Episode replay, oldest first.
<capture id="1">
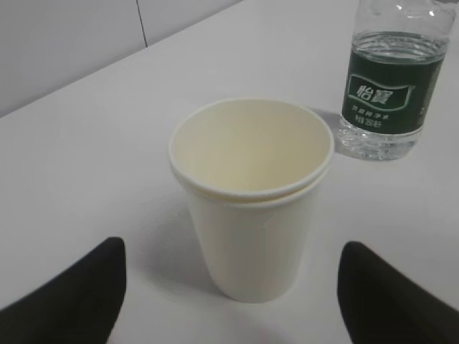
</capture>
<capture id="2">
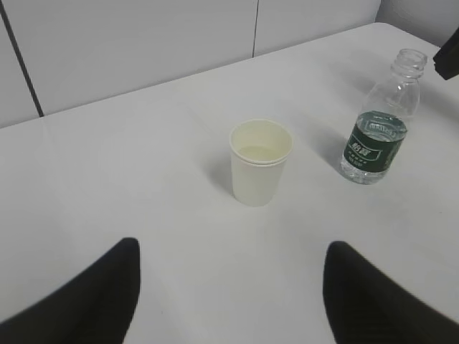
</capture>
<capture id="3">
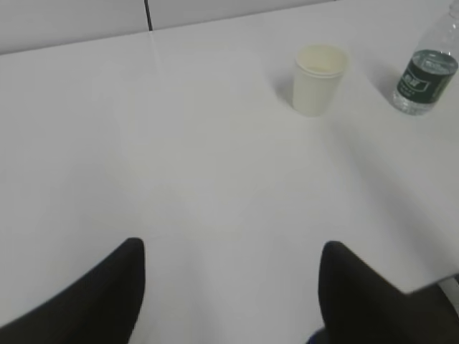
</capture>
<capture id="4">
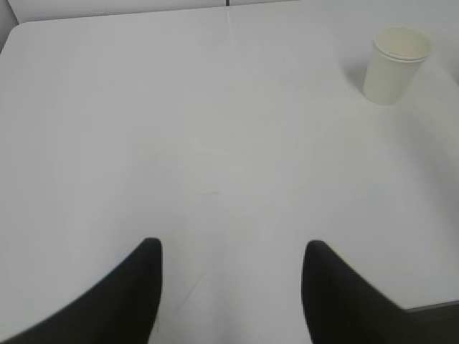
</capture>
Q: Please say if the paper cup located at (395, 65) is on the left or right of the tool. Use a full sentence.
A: The paper cup located at (395, 65) is positioned to the gripper's right.
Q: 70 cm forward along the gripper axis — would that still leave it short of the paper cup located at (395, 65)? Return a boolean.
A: false
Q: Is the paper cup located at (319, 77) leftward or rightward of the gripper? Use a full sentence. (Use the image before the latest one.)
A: To line up with the paper cup located at (319, 77), the gripper must shift right.
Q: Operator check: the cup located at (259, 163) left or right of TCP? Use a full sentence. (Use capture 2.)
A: Relative to the end effector, the cup located at (259, 163) falls on the right.
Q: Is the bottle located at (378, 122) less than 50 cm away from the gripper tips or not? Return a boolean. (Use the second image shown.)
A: true
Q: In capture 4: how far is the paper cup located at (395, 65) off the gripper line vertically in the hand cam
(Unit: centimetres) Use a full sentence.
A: In end-effector coordinates, the vertical delta from the gripper's pointing axis to the paper cup located at (395, 65) is 2.3 cm up.
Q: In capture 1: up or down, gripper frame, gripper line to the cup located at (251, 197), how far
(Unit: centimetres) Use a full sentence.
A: To line the gripper up with the cup located at (251, 197) in its own frame, it must move 1.4 cm up.
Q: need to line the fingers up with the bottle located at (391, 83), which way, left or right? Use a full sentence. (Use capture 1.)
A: Relative to my fingers, the bottle located at (391, 83) is on my right.
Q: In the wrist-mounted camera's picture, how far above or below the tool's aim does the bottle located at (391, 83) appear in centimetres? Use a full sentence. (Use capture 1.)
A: In the wrist view, the vertical jog that puts the tool tip in line with the bottle located at (391, 83) is 3.5 cm up.
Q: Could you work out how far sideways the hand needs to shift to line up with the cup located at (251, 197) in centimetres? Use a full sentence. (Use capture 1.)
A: The left/right displacement of the cup located at (251, 197) relative to the tool tip is 0.6 cm right.
